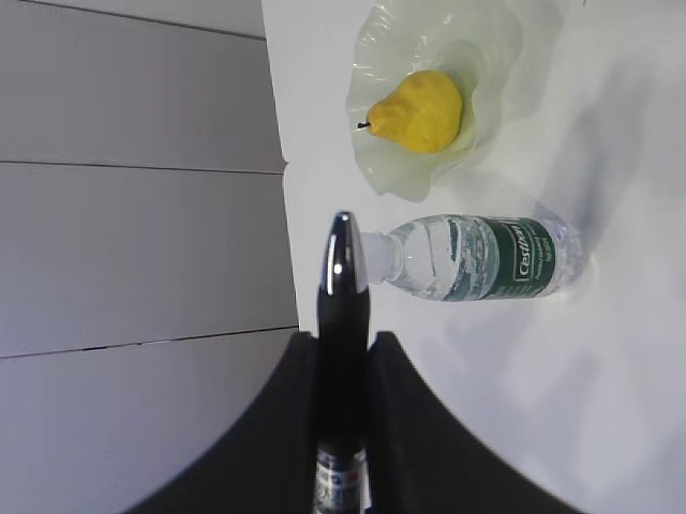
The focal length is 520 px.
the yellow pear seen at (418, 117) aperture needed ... 7.3cm.
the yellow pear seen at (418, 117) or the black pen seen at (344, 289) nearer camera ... The black pen.
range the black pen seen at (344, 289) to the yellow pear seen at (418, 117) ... 38.8cm.
